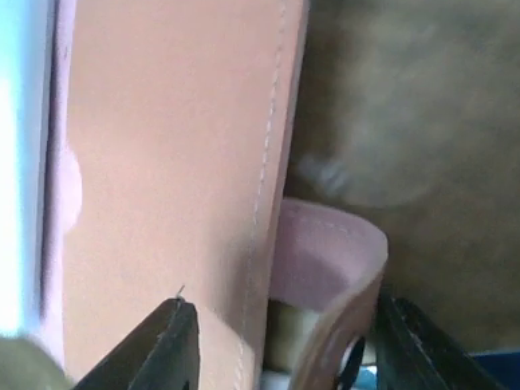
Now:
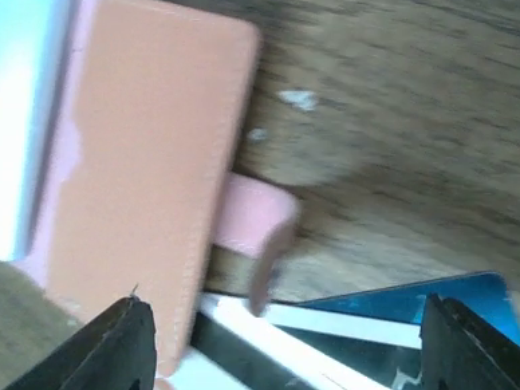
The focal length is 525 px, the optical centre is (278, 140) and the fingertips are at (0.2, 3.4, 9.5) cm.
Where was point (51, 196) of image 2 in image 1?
[58, 246]
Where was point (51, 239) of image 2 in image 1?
[65, 303]
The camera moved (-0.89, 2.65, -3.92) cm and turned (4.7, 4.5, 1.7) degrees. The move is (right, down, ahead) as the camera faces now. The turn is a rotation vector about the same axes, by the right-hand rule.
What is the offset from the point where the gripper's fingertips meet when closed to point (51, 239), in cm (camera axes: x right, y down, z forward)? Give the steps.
Same point in image 1: (65, 303)
Lens distortion: small
With the camera's turn undone = (65, 303) rotated by (-4.7, -4.5, -1.7) degrees = (14, 366)
Parallax in y = 366 - 239 = 127 px
Pixels from centre = 366 - 140 = 226 px
Depth = (focal length * move down - pixels from centre * move ahead) / parallax = (525 * 2.65 - 226 * (-3.92)) / 127 = (1391.25 - (-885.92)) / 127 = 2277.17 / 127 = 17.9 cm
Right of the camera = (x - centre x) * depth / focal length = (51 - 278) * 17.9 / 525 = -7.7 cm
Down from the camera = (y - centre y) * depth / focal length = (239 - 140) * 17.9 / 525 = 3.4 cm
From the fingertips = (right, down, depth) - fingertips = (-7.7, 3.4, 17.9) - (0.2, 3.4, 9.5) = (-7.9, 0.0, 8.4) cm
Between the fingers? no
